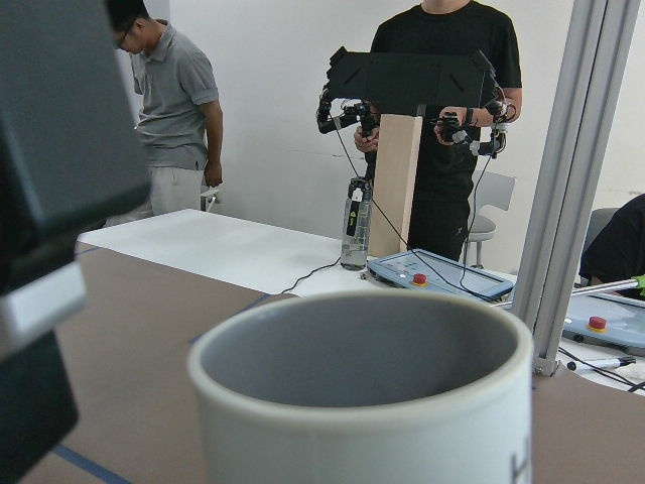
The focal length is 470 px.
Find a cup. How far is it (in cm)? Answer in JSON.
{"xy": [397, 385], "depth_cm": 15.3}
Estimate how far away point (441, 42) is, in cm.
142.9
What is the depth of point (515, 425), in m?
0.106
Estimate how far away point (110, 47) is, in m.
0.093
